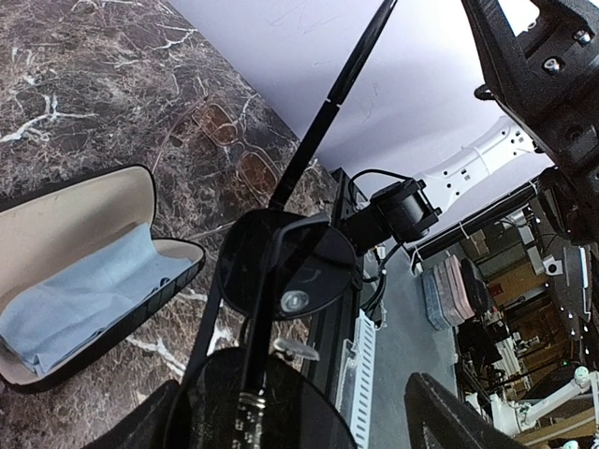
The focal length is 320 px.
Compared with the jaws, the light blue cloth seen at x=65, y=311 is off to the left.
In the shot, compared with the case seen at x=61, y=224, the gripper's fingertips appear lower.
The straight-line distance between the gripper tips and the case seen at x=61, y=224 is 16.8 cm.
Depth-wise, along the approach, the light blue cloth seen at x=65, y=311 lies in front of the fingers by 4.5 cm.
